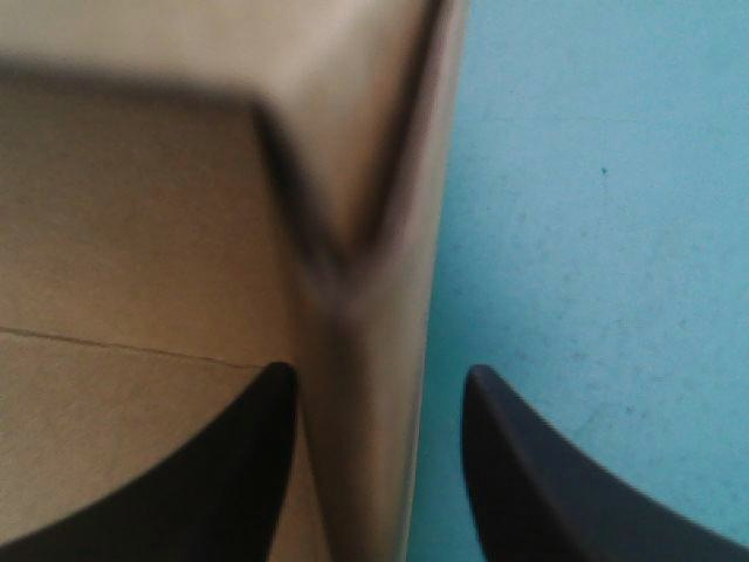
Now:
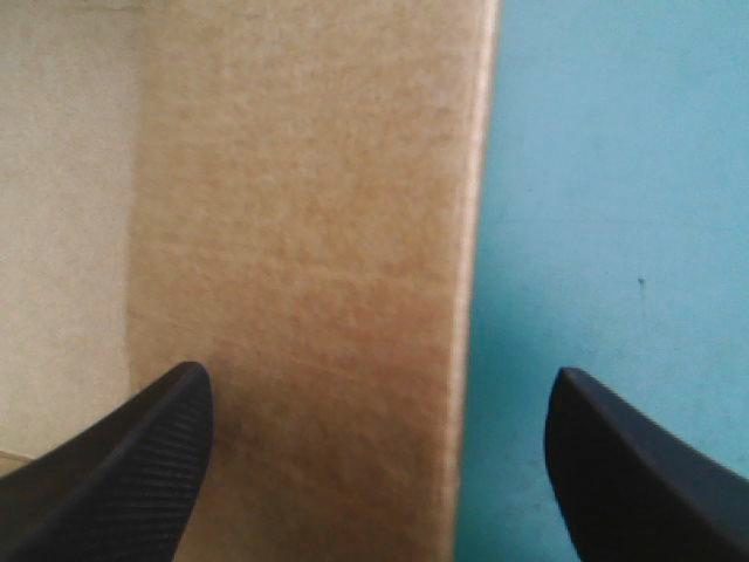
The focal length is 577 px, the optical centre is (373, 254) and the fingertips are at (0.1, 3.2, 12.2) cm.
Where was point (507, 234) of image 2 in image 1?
[491, 130]
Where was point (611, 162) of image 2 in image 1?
[582, 67]
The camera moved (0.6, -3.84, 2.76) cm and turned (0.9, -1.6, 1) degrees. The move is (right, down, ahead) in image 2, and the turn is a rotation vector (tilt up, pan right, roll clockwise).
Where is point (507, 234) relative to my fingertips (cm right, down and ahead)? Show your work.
Match in image 1: (491, 130)
Lens distortion: small
Without the rotation = (491, 130) rotated by (-0.9, 1.6, -1) degrees = (505, 137)
Disparity in y = 137 − 234 = -97 px
Pixels from centre = 137 − 254 = -117 px
Depth = (focal length × move down − pixels from centre × move ahead) / disparity = (577 × (-3.84) − (-117) × 2.76) / (-97) = (-2215.68 − (-322.92)) / (-97) = -1892.76 / (-97) = 19.5 cm
Right of the camera = (x − centre x) × depth / focal length = (507 − 373) × 19.5 / 577 = 4.5 cm
Down from the camera = (y − centre y) × depth / focal length = (234 − 254) × 19.5 / 577 = -0.7 cm
Offset = (right, down, depth) − fingertips = (4.5, -0.7, 19.5) − (0.1, 3.2, 12.2) = (4.4, -3.9, 7.3) cm
Would the fingertips close on that exact spot? no
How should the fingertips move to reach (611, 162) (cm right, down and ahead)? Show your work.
Match in image 1: (582, 67)
Lens distortion: small
Without the rotation = (582, 67) rotated by (-0.9, 1.6, -1) degrees = (596, 71)
Disparity in y = 71 − 162 = -91 px
Pixels from centre = 71 − 254 = -183 px
Depth = (focal length × move down − pixels from centre × move ahead) / disparity = (577 × (-3.84) − (-183) × 2.76) / (-91) = (-2215.68 − (-505.08)) / (-91) = -1710.6 / (-91) = 18.8 cm
Right of the camera = (x − centre x) × depth / focal length = (611 − 373) × 18.8 / 577 = 7.8 cm
Down from the camera = (y − centre y) × depth / focal length = (162 − 254) × 18.8 / 577 = -3.0 cm
Offset = (right, down, depth) − fingertips = (7.8, -3.0, 18.8) − (0.1, 3.2, 12.2) = (7.7, -6.2, 6.6) cm
Would the fingertips close on that exact spot? no
